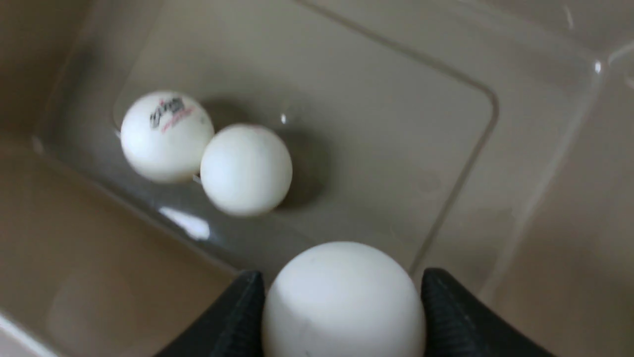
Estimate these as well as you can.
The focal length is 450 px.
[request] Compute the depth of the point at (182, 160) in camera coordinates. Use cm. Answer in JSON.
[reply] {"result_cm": 18.8}
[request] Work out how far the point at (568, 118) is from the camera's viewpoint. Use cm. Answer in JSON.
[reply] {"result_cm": 19.7}
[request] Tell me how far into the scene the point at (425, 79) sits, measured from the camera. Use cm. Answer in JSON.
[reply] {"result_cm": 20.7}
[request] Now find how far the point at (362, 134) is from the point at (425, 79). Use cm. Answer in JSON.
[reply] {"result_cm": 3.8}
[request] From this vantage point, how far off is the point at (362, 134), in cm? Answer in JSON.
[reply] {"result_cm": 21.1}
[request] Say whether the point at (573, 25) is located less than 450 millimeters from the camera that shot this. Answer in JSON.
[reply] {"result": true}
